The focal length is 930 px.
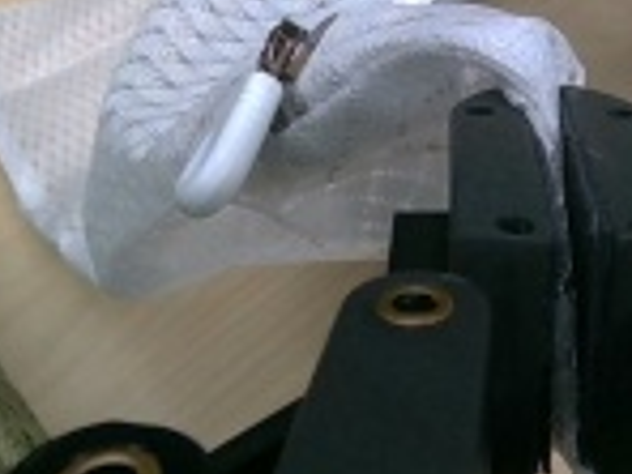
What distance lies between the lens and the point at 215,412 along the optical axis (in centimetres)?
36.3

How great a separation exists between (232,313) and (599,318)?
304mm

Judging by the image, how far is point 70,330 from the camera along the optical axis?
38.1 centimetres

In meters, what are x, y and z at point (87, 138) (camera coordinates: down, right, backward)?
(-0.043, -0.096, -0.419)

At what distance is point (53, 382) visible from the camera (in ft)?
1.22

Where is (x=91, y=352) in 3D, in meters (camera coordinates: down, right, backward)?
(0.043, -0.083, -0.377)

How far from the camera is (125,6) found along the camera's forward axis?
448 mm

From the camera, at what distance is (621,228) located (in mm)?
80

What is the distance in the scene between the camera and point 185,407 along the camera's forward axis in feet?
1.20

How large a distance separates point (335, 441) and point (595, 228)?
1.38 inches

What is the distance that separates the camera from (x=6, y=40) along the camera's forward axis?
44.4 centimetres

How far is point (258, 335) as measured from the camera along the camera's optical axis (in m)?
0.38

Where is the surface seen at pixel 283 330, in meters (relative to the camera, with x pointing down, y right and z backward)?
(0.036, -0.011, -0.376)

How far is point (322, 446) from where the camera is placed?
6.2 centimetres
